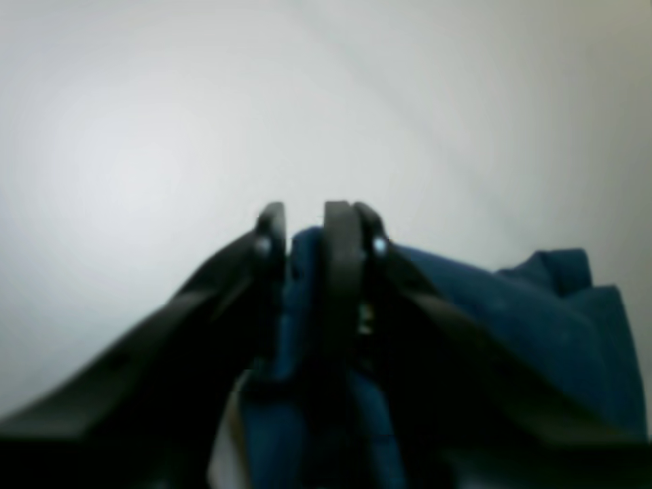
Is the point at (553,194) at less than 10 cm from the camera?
no
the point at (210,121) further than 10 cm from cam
yes
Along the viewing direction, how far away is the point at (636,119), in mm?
356 mm
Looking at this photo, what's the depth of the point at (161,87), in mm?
171 mm
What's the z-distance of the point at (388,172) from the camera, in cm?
21.1 cm
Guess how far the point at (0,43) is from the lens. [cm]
14.8 cm
